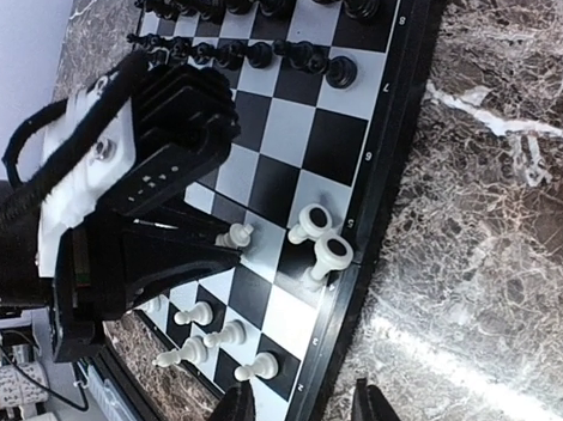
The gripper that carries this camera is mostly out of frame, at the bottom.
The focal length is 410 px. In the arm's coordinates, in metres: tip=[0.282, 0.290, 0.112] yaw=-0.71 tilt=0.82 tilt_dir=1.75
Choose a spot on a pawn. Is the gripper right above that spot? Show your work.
Pawn: at (234, 333)
Going straight down, the gripper lands at: (448, 315)
Offset right in the image ≈ -0.121 m
Offset up in the image ≈ -0.025 m
Image right, in the arm's axes = (cos(yaw), sin(yaw)) = (cos(-0.71), sin(-0.71)) = (0.758, -0.652)
Image up, in the arm's axes = (-sin(yaw), cos(yaw)) = (0.652, 0.758)
Move = offset right × image right + offset up × image up = -0.121 × (0.758, -0.652) + (-0.025) × (0.652, 0.758) = (-0.108, 0.060) m
New position = tip + move = (0.282, 0.290) + (-0.108, 0.060) = (0.174, 0.350) m
Distance to move = √((-0.108)² + 0.060²) = 0.124 m
Lined up (within 0.02 m)? 0.124 ≥ 0.02, so no
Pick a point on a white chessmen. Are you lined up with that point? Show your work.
White chessmen: at (262, 367)
Going straight down, the gripper lands at: (448, 315)
Offset right in the image ≈ -0.095 m
Offset up in the image ≈ -0.040 m
Image right, in the arm's axes = (cos(yaw), sin(yaw)) = (cos(-0.71), sin(-0.71)) = (0.758, -0.652)
Image up, in the arm's axes = (-sin(yaw), cos(yaw)) = (0.652, 0.758)
Move = offset right × image right + offset up × image up = -0.095 × (0.758, -0.652) + (-0.040) × (0.652, 0.758) = (-0.098, 0.032) m
New position = tip + move = (0.282, 0.290) + (-0.098, 0.032) = (0.184, 0.322) m
Distance to move = √((-0.098)² + 0.032²) = 0.103 m
Lined up (within 0.02 m)? 0.103 ≥ 0.02, so no
